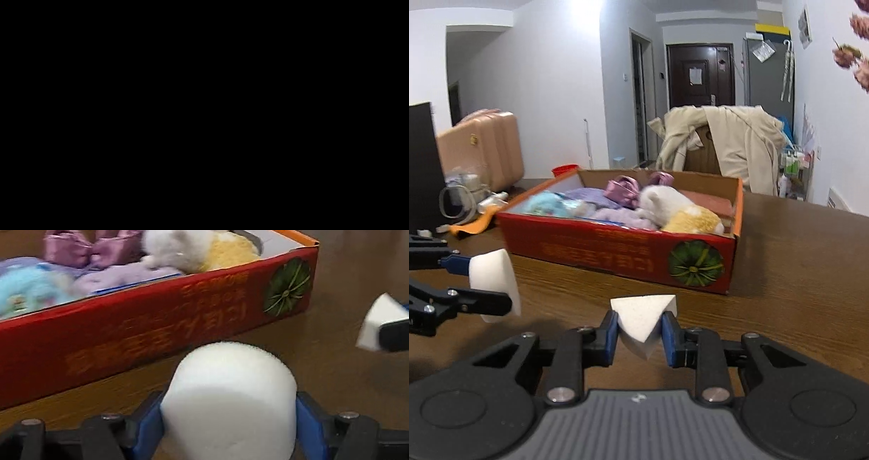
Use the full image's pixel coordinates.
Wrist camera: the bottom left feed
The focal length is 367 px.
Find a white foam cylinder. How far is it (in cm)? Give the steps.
Position in the image: (231, 417)
Endpoints: (161, 411), (295, 412)
Apparent span = sqrt((295 - 161)^2 + (412 - 411)^2) = 134 px
Physical span: about 5.0 cm
Depth = focal length * physical span / apparent span = 367 * 5.0 / 134 = 13.7 cm
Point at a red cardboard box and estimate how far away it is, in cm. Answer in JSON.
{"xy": [136, 326], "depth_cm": 25.7}
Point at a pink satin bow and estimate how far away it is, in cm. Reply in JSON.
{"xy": [115, 248], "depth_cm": 37.7}
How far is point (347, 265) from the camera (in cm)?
48.6
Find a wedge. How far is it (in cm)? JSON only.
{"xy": [378, 319], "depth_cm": 22.0}
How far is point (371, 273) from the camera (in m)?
0.47
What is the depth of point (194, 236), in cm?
34.8
